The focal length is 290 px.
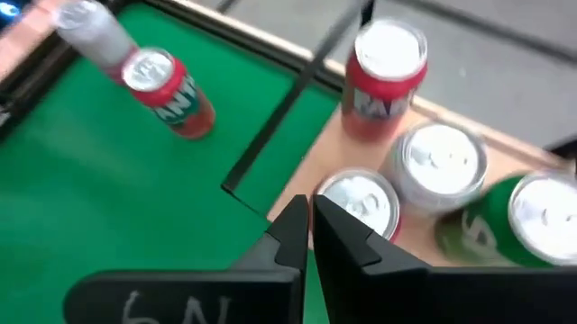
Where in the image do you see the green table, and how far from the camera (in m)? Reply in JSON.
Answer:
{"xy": [118, 207], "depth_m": 0.392}

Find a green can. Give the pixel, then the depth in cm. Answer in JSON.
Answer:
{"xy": [523, 220], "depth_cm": 17.4}

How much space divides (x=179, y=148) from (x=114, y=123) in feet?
0.390

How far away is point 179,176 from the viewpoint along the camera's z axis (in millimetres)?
395

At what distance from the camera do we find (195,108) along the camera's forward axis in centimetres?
35.4

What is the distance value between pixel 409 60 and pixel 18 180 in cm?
54.2

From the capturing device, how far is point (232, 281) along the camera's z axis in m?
0.035

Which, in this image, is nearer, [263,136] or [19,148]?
[263,136]

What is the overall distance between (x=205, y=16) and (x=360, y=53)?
1.111 ft

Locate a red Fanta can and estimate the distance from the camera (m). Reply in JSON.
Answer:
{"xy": [167, 90], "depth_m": 0.306}

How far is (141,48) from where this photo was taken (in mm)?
479

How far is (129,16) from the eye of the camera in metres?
0.506

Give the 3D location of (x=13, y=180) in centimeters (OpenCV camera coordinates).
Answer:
(-40.4, 3.1, 42.7)

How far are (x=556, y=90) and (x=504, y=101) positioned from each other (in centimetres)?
21.4

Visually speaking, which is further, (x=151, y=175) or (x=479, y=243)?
(x=151, y=175)

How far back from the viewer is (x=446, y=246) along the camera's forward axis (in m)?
0.259

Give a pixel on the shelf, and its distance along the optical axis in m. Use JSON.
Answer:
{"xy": [315, 162], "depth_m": 0.330}

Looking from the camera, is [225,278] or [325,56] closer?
[225,278]

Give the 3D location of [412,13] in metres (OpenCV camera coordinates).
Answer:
(0.625, -0.729, 1.443)

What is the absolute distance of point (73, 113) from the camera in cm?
45.3

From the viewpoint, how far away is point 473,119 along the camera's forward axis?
3.973 ft
